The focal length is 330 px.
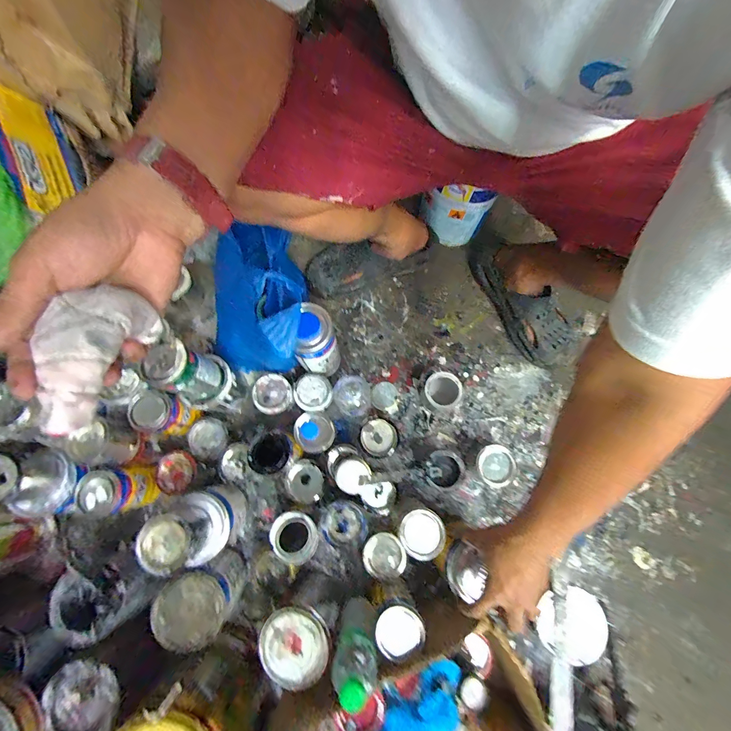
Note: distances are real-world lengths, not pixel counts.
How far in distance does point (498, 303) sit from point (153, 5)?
909mm

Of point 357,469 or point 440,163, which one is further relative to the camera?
point 357,469

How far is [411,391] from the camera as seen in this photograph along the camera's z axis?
70.4 cm

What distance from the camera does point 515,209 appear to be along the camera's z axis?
78.1 centimetres

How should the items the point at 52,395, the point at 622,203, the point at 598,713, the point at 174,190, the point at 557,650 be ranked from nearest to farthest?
the point at 52,395
the point at 174,190
the point at 622,203
the point at 557,650
the point at 598,713

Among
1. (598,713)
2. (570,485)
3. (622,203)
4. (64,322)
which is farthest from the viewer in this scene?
(598,713)

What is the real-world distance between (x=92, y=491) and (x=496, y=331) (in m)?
0.808

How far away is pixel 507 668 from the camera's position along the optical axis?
0.556 meters

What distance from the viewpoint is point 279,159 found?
338mm

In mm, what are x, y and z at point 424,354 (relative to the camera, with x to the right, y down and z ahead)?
(131, -24, 730)

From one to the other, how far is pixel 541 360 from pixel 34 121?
3.197 feet

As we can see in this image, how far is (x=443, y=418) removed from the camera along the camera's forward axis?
0.697 metres

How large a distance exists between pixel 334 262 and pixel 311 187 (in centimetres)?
34.1

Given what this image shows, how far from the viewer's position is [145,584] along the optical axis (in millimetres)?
517

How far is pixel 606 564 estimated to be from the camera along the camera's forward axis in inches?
24.88

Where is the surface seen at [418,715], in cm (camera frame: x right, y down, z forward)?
(7.5, 50.1, 47.3)

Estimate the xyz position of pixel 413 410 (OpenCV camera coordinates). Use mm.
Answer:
(101, 94, 699)

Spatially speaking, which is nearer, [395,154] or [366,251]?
[395,154]

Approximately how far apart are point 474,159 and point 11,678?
94.7 cm

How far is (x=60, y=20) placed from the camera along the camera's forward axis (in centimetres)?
45.0

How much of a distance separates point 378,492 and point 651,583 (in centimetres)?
55.3

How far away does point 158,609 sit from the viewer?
1.590ft
